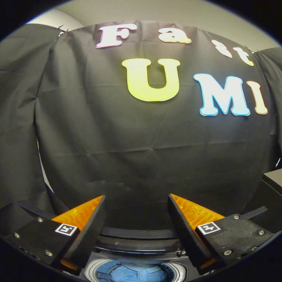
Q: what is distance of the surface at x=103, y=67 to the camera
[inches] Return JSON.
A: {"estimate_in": 22.7}
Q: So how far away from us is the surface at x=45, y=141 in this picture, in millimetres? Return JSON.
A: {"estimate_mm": 502}
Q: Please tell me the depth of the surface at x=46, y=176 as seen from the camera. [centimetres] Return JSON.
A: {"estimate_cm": 51.6}
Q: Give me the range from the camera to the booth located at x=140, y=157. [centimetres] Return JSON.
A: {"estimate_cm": 65.2}
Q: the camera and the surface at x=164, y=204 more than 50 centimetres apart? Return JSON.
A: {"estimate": true}
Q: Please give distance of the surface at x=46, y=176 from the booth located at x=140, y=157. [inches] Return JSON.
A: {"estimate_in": 20.6}
